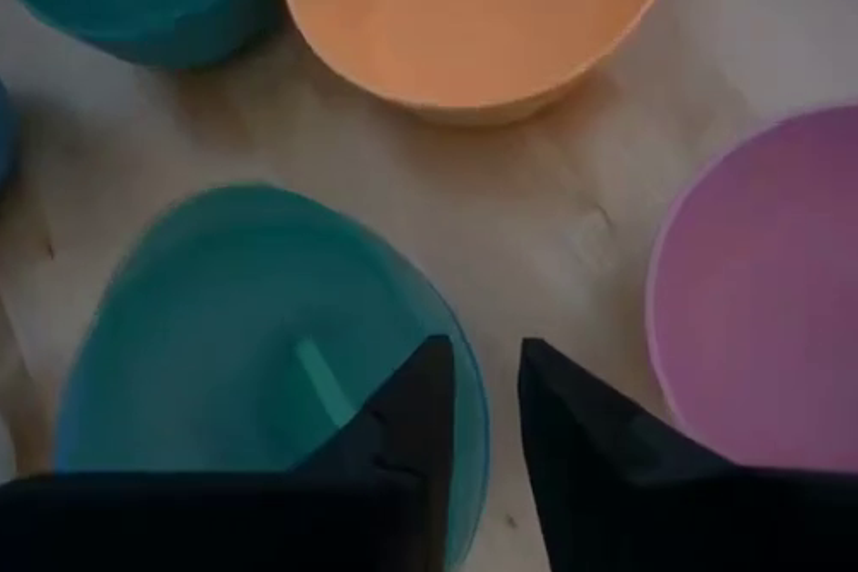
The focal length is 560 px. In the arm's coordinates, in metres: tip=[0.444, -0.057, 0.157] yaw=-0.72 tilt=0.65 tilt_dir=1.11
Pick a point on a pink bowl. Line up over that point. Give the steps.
Pink bowl: pixel (824, 285)
Where the gripper would land: (511, 398)
Offset right in the picture ≈ 0.133 m
Offset up in the picture ≈ 0.044 m
Picture right, in the arm's axes = (cos(yaw), sin(yaw)) = (cos(-0.72), sin(-0.72)) = (0.752, -0.659)
Picture up, in the arm's axes = (-sin(yaw), cos(yaw)) = (0.659, 0.752)
Move = offset right × picture right + offset up × picture up = 0.133 × (0.752, -0.659) + 0.044 × (0.659, 0.752) = (0.129, -0.055) m
New position = tip + move = (0.444, -0.057) + (0.129, -0.055) = (0.573, -0.112) m
Length of the move = √(0.129² + (-0.055)²) = 0.140 m
Lined up before the move (within 0.02 m)? 0.140 ≥ 0.02, so no
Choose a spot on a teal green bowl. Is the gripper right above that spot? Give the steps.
Teal green bowl: pixel (149, 2)
Where the gripper would land: (511, 398)
Offset right in the picture ≈ -0.196 m
Offset up in the picture ≈ 0.220 m
Picture right, in the arm's axes = (cos(yaw), sin(yaw)) = (cos(-0.72), sin(-0.72)) = (0.752, -0.659)
Picture up, in the arm's axes = (-sin(yaw), cos(yaw)) = (0.659, 0.752)
Move = offset right × picture right + offset up × picture up = -0.196 × (0.752, -0.659) + 0.220 × (0.659, 0.752) = (-0.002, 0.295) m
New position = tip + move = (0.444, -0.057) + (-0.002, 0.295) = (0.442, 0.238) m
Length of the move = √((-0.002)² + 0.295²) = 0.295 m
Lined up (within 0.02 m)? 0.295 ≥ 0.02, so no
